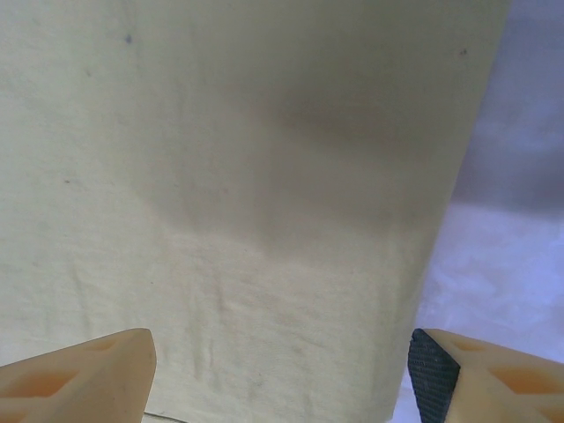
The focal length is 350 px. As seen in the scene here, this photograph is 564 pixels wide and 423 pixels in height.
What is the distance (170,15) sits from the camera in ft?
0.372

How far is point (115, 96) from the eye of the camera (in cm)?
12.9

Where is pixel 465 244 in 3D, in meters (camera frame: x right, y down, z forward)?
(0.066, 0.011, 0.124)

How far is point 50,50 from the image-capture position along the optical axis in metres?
0.126

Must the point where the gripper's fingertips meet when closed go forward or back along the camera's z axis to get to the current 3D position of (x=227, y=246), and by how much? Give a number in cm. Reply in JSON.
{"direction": "forward", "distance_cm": 5.1}

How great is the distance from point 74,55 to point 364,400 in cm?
18.9

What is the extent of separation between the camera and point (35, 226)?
0.156 m

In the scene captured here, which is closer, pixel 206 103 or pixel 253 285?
pixel 206 103

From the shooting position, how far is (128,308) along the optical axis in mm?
165

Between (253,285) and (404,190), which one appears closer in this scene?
(404,190)

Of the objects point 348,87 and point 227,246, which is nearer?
point 348,87

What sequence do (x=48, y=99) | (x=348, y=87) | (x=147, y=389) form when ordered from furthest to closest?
(x=48, y=99) → (x=348, y=87) → (x=147, y=389)

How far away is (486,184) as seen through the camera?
0.115 meters

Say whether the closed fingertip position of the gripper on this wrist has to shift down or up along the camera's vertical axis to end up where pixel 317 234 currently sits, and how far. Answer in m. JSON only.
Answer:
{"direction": "up", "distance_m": 0.028}

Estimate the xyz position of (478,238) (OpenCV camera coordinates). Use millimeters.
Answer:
(70, 8, 122)

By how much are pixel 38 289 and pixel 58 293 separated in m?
0.011

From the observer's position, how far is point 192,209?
0.140m

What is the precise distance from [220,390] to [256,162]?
0.403ft

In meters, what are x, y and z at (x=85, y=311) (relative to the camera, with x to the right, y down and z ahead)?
(-0.096, 0.047, 0.169)

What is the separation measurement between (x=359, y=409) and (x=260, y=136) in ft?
0.443

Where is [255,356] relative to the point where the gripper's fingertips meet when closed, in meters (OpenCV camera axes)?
(-0.014, 0.032, 0.072)

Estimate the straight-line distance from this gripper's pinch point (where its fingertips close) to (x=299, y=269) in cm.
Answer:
5.1

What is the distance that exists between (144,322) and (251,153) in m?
0.100

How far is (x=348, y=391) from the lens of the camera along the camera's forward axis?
16.2cm

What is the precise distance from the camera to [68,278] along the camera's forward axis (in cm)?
16.4

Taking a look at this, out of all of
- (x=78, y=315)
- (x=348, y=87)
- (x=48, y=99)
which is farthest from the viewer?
(x=78, y=315)
